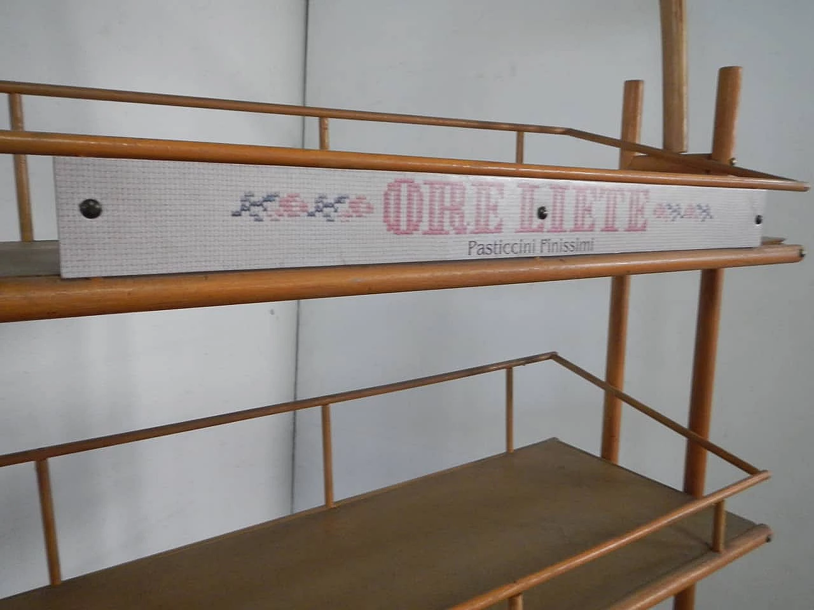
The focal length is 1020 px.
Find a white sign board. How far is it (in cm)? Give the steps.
Position in the image: (367, 216)
Endpoints: (60, 216), (758, 216)
Span in pixels = 758 - 60 = 698 px
Actual span: about 52.3 cm
Distance from the camera = focal length * actual span / span in pixels = 1020 * 52.3 / 698 = 76.4 cm
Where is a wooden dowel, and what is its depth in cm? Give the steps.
Position in the image: (620, 292)
Endpoints: (610, 458), (633, 81)
Span in pixels = sqrt((633 - 610)^2 + (458 - 81)^2) = 378 px
Actual span: about 49.4 cm
Distance from the camera = focal length * actual span / span in pixels = 1020 * 49.4 / 378 = 133.3 cm
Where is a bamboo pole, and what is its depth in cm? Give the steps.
Position in the image: (21, 171)
Endpoints: (14, 93), (28, 240)
Span in pixels = sqrt((28 - 14)^2 + (240 - 93)^2) = 148 px
Actual span: about 14.4 cm
Distance from the camera = focal length * actual span / span in pixels = 1020 * 14.4 / 148 = 99.2 cm
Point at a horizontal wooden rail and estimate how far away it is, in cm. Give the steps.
Position in the image: (657, 415)
Endpoints: (552, 356), (756, 473)
Span in pixels = sqrt((756 - 552)^2 + (473 - 356)^2) = 235 px
Actual span: about 27.9 cm
Distance from the camera = focal length * actual span / span in pixels = 1020 * 27.9 / 235 = 121.1 cm
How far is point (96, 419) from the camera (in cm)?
153.2
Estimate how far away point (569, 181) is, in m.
0.859
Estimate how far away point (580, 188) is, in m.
0.866
